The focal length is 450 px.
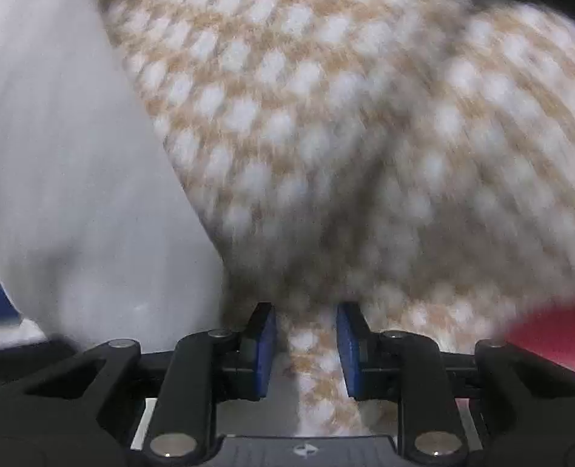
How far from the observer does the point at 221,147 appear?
0.392 ft

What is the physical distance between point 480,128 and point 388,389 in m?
0.070

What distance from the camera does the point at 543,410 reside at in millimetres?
60

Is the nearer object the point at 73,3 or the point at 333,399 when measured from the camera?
the point at 73,3

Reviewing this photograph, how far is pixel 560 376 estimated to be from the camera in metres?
0.071

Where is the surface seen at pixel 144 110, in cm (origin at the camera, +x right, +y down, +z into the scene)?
(-4.0, -3.4, 12.0)

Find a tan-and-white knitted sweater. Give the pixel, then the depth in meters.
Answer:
[372, 93], 0.109 meters

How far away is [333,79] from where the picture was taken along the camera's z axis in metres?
0.110

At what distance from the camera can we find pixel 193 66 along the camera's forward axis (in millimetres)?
121

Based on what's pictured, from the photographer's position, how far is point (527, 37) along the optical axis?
0.362 feet

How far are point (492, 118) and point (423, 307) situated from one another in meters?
0.063

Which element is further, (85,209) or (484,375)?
(85,209)

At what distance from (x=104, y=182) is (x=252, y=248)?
0.150 ft

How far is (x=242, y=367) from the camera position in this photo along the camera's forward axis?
0.091m

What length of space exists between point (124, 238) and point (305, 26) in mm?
77

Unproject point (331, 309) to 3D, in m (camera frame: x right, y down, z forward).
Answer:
(0.014, 0.025, 0.146)

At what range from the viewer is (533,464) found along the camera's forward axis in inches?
1.94

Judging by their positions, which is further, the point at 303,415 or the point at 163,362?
the point at 303,415
